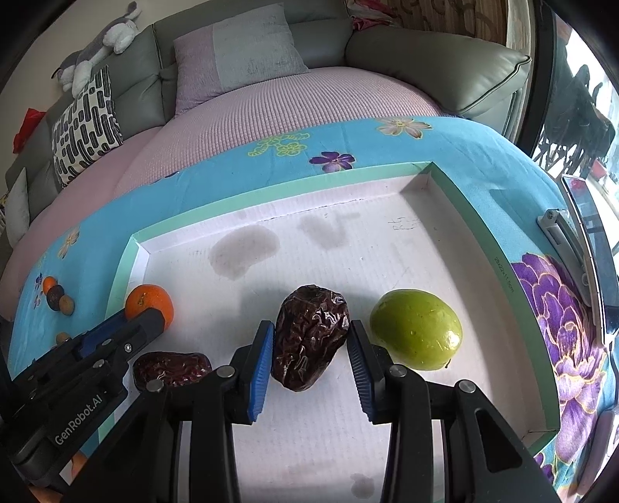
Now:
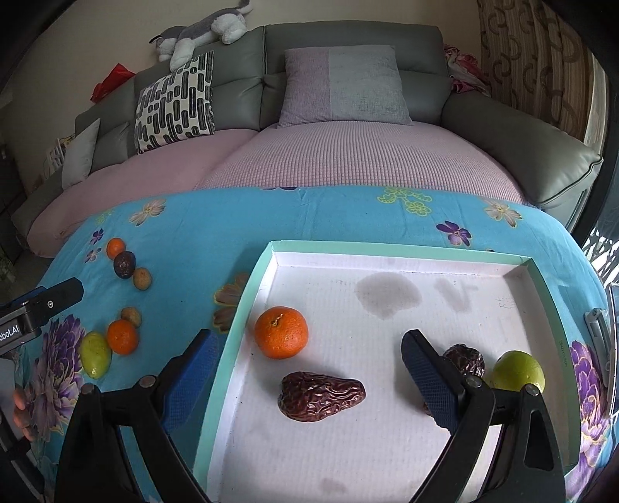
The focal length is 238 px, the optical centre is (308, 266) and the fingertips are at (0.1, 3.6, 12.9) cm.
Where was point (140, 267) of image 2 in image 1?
[63, 296]
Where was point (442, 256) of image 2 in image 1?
[302, 189]
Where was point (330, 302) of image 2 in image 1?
[186, 276]
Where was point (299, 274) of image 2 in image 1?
[165, 256]
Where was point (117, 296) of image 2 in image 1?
[55, 328]
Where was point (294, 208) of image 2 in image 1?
[170, 193]
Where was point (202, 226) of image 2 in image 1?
[103, 240]
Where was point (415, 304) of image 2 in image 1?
[272, 253]
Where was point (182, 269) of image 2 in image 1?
[92, 285]
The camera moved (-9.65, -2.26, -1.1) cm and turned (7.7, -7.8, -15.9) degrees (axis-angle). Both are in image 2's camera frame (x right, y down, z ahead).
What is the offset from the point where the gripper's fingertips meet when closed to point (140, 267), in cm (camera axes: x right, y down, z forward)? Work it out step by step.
Match in image 1: (63, 296)
Lens distortion: too large to triangulate
Depth by eye ≈ 23.3 cm
Right of the camera ≈ -20.1 cm
Down from the camera ≈ 0.2 cm
Offset = (right, down, depth) - fingertips = (-20.1, 0.2, 23.3) - (0.1, 3.6, 12.9) = (-20.2, -3.4, 10.4) cm
Would the fingertips close on that exact spot? no
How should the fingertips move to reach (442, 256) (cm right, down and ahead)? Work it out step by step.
Match in image 1: (302, 189)
Lens distortion: too large to triangulate
Depth by eye ≈ 19.8 cm
Right of the camera ≈ 12.7 cm
Down from the camera ≈ -0.9 cm
Offset = (right, down, depth) - fingertips = (12.7, -0.9, 19.8) - (0.1, 3.6, 12.9) = (12.6, -4.5, 6.9) cm
Would the fingertips close on that exact spot? no
